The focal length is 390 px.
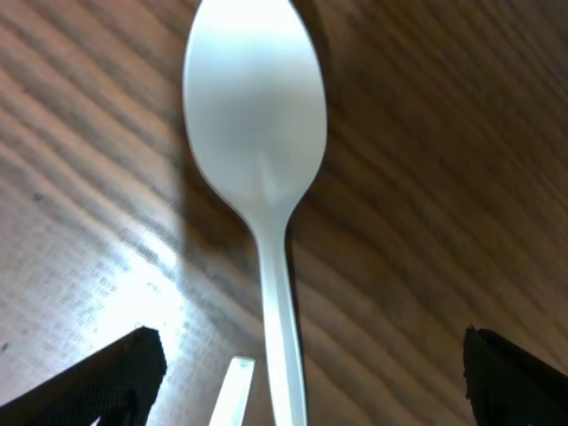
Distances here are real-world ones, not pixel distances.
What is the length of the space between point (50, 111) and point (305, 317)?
4.03 inches

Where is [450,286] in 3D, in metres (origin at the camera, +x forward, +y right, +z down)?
(0.134, 0.060, 0.027)

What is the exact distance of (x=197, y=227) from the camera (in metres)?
0.125

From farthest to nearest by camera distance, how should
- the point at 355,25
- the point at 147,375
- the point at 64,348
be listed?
the point at 64,348, the point at 355,25, the point at 147,375

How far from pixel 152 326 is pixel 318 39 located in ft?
0.351

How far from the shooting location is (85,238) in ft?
0.409

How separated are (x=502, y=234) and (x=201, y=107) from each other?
0.109 metres

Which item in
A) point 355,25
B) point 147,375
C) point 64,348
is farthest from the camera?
point 64,348

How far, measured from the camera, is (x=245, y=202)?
118mm

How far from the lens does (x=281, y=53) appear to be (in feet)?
0.348

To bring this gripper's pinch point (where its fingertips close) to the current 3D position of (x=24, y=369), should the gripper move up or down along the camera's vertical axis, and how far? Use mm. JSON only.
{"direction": "down", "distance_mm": 19}

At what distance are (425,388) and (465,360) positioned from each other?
0.200 ft

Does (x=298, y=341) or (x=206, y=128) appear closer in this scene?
(x=206, y=128)

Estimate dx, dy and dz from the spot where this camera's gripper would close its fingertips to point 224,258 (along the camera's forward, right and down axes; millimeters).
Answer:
(33, -25, -19)

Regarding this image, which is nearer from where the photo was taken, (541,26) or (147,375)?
(147,375)

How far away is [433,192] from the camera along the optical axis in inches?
4.95

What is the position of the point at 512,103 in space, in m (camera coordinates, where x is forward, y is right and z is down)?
(0.120, 0.075, -0.036)

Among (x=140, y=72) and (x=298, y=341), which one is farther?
(x=298, y=341)

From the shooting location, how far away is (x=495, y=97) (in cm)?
11.9

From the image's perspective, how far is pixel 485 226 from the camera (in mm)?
129

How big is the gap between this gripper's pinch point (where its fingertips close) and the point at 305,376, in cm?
5.3

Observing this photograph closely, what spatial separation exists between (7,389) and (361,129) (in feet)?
0.486

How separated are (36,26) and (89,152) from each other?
36 millimetres

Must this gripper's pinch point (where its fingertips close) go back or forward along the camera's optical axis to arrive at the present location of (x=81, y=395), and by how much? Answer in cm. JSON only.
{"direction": "back", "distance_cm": 2.7}

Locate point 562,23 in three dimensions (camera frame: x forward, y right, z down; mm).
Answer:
(114, 88, -60)

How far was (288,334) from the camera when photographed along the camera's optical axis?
13.4cm

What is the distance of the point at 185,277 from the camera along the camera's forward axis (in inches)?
5.09
